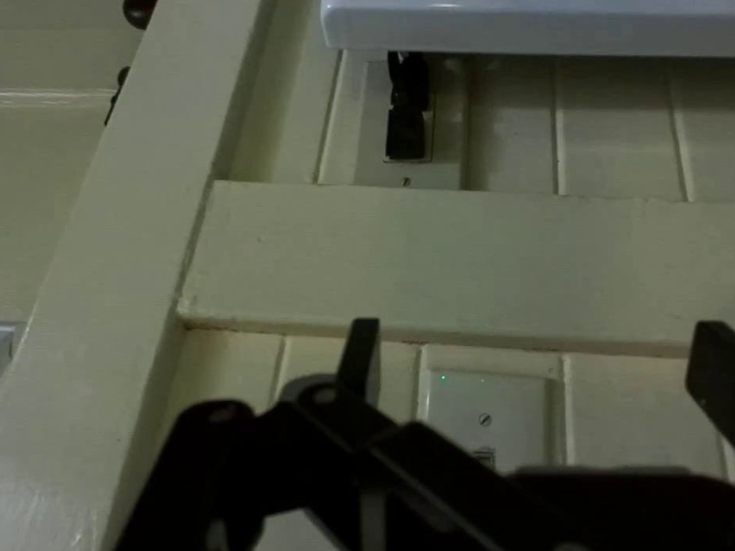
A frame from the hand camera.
Looking through the camera, the spot at pixel (240, 193) is about 390mm away.
Checking the spot at pixel (115, 86) against the spot at pixel (55, 342), the one with less depth is the spot at pixel (55, 342).
The spot at pixel (477, 114) is at a depth of 424mm.
The real-world distance between the spot at pixel (406, 211) and the spot at pixel (477, 114) is approximately 113mm.
The camera sees the spot at pixel (177, 351) at a depth of 359mm.
distance from the spot at pixel (55, 342) to the spot at pixel (177, 351) is roughly 68mm
